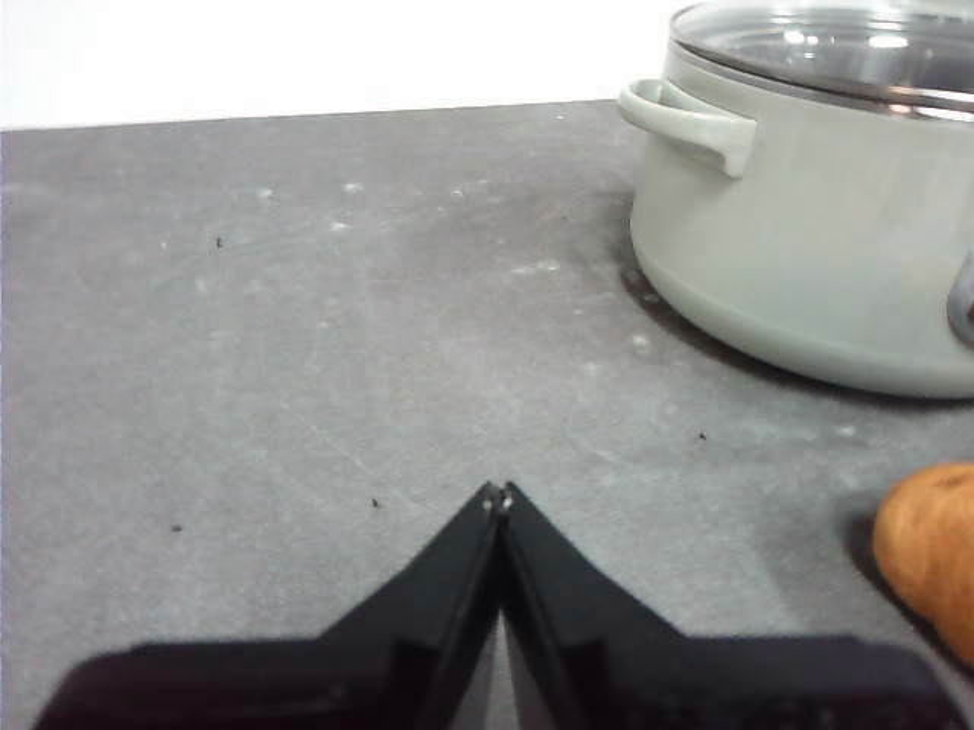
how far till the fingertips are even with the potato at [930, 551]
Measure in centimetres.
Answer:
Roughly 7.1 centimetres.
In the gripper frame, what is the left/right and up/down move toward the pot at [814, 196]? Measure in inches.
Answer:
Right: 5.0 inches / up: 1.5 inches.
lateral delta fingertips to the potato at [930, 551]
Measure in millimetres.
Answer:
Right: 138 millimetres.
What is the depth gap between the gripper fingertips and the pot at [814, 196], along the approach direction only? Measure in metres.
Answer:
Roughly 0.169 metres.
